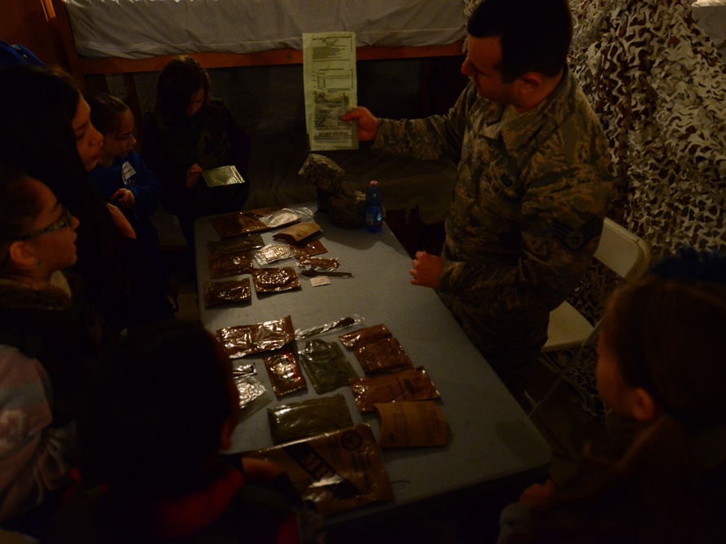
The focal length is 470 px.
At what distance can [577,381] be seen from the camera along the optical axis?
2.65m

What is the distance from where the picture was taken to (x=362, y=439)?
123 cm

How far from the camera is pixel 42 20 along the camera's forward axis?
2685mm

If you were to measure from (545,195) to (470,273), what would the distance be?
13.4 inches

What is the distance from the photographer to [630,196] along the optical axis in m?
2.21

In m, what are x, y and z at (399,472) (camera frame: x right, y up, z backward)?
(0.09, -0.50, -1.17)

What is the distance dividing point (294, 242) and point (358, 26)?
176cm

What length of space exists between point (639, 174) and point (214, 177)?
1989 mm

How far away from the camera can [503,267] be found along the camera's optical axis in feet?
5.02

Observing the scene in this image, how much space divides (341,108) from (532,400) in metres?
1.74

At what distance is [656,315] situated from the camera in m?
0.80

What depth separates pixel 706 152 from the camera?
5.71 ft

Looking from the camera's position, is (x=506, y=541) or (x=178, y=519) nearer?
(x=178, y=519)

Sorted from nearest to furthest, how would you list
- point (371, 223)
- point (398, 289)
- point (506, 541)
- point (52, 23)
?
point (506, 541) < point (398, 289) < point (371, 223) < point (52, 23)

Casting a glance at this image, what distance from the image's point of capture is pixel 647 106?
2.06 metres

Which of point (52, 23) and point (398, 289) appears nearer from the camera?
point (398, 289)

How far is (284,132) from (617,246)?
3.02 m

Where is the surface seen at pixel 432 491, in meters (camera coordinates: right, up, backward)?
(0.17, -0.52, -1.12)

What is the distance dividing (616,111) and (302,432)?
2.03 m

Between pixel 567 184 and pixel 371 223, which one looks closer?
pixel 567 184

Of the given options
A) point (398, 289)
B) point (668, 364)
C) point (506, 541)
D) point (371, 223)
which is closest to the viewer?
point (668, 364)

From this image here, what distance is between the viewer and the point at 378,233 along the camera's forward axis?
2182 mm

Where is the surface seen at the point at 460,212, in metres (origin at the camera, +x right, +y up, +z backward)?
(0.35, 0.22, -1.72)
